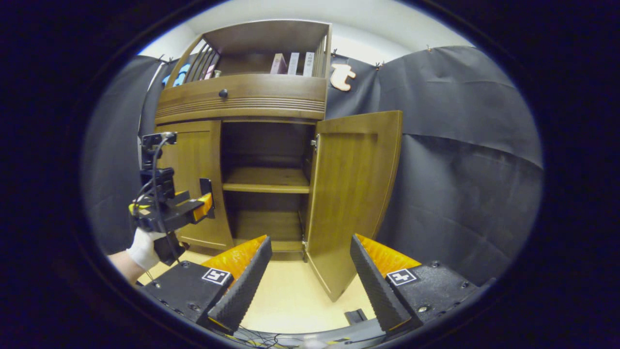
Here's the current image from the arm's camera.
Distance of the pale floor at (290, 295) from the lens? Use a full sentence. The camera sees the pale floor at (290, 295) at a depth of 39.8 cm.
I'd like the distance from the camera to the wooden shoe cabinet at (241, 102). Use a full sentence. From the lens, the wooden shoe cabinet at (241, 102) is about 36.5 cm away.
From where this photo was taken, how far away is the surface at (365, 129)? Use a full sentence. In camera coordinates, the surface at (365, 129) has a depth of 23.7 cm.
I'd like the distance from the camera to the surface at (356, 228). Use a full sentence. The surface at (356, 228) appears at a camera distance of 26.4 cm.
the depth at the surface at (241, 179)? Use a full sentence. The estimated depth of the surface at (241, 179) from the camera is 52.8 cm.
